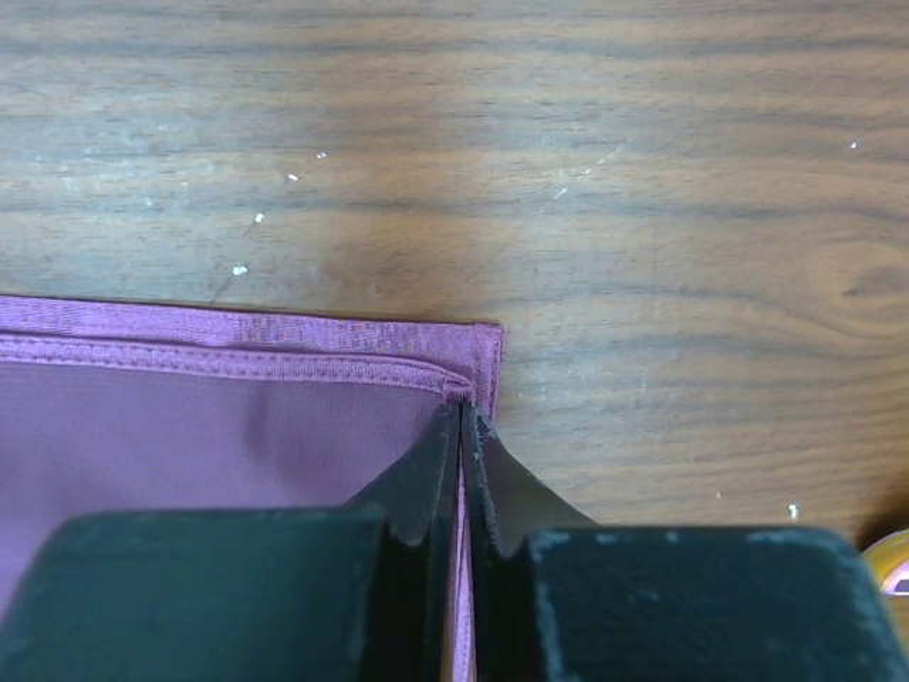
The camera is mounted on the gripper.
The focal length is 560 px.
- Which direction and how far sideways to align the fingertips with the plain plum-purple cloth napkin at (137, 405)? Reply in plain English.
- My estimate is 0.085 m to the left.
